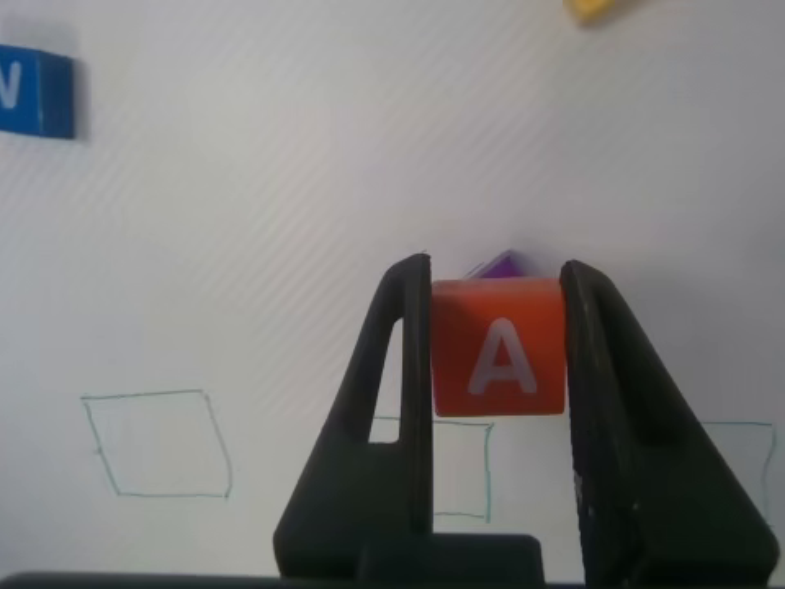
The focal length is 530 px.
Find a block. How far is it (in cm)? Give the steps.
Position in the image: (17, 79)
Endpoints: (11, 131), (22, 48)
Apparent span = √((22 - 11)² + (131 - 48)²) = 84 px
Actual span ≈ 2.9 cm
Distance = focal length × actual span / apparent span = 530 × 2.9 / 84 = 18.3 cm
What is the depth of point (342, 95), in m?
0.188
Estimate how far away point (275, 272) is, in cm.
20.6
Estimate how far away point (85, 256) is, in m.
0.211
